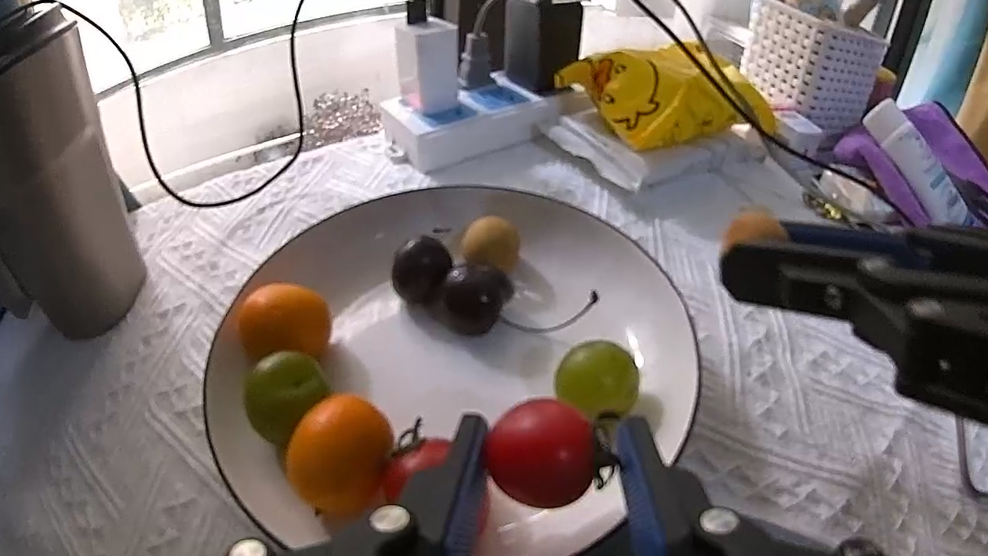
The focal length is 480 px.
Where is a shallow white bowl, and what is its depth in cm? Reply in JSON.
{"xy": [389, 354], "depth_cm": 17.9}
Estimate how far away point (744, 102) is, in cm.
25.6
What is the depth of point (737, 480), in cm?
16.1
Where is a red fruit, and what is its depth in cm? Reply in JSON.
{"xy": [542, 450], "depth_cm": 10.3}
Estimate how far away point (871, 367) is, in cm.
19.9
